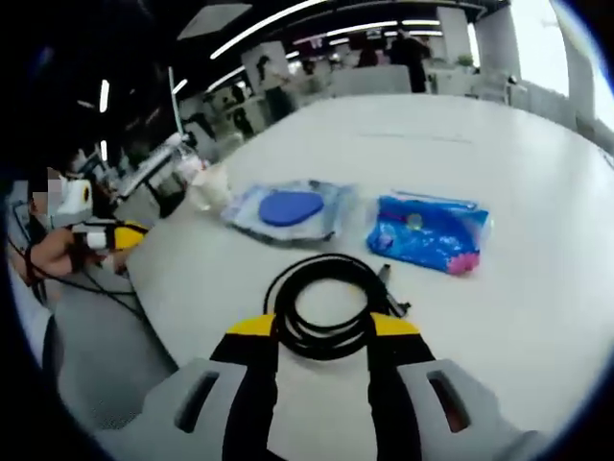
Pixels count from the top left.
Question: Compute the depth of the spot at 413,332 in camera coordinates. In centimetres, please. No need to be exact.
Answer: 8 centimetres

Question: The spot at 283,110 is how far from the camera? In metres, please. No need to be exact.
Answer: 3.16 metres

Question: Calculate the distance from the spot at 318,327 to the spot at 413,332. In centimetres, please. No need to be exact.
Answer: 10 centimetres

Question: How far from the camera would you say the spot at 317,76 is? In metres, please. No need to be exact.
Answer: 2.26 metres

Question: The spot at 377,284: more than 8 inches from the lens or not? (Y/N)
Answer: N

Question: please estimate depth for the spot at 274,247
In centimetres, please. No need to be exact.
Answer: 26 centimetres

